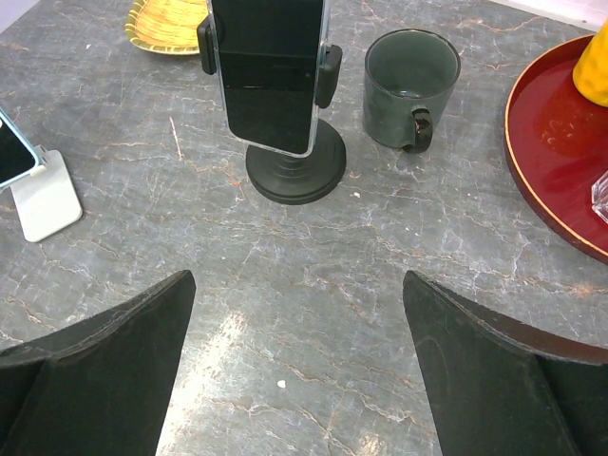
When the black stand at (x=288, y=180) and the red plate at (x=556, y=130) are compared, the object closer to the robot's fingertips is the black stand.
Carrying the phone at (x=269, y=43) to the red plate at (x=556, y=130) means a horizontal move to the right in the frame.
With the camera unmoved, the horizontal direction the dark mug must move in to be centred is left.
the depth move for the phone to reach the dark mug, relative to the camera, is farther
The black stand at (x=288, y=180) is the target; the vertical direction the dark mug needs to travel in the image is down.
